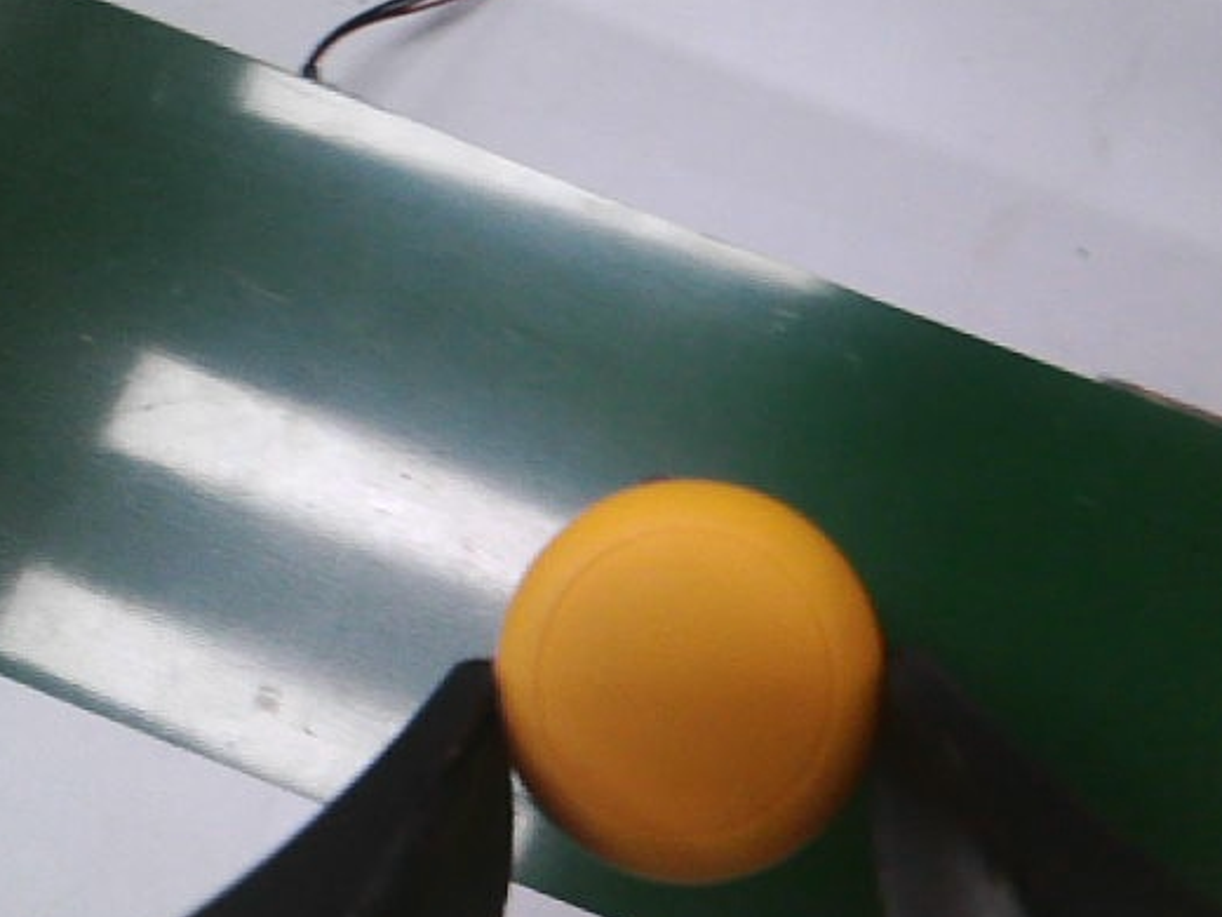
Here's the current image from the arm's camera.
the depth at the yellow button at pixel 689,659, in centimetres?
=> 10.6
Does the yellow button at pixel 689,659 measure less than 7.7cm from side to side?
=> yes
